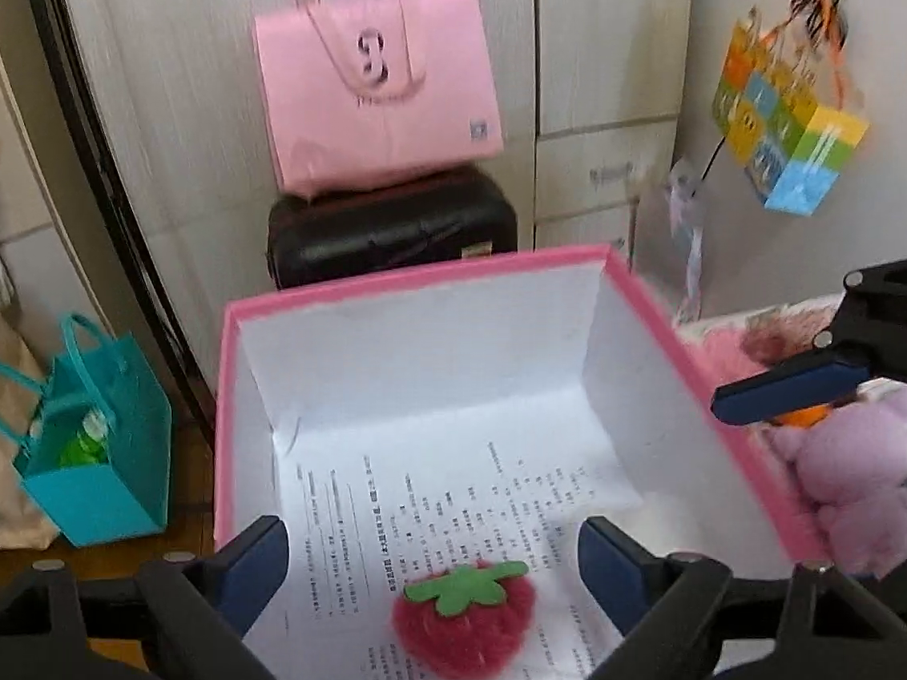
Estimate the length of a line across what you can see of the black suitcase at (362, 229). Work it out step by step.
Actual size ≈ 34.9 cm
Endpoints: (267, 245), (509, 205)
Size in the image = √((509 − 267)² + (245 − 205)²) = 245 px
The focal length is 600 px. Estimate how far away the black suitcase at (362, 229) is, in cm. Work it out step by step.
Depth = focal length × actual size / size in the image = 600 × 34.9 / 245 = 85.5 cm
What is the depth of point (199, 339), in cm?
104.4
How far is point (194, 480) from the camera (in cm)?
109.3
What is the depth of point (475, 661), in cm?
23.6
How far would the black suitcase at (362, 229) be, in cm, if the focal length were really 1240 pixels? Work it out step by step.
Depth = focal length × actual size / size in the image = 1240 × 34.9 / 245 = 176.6 cm
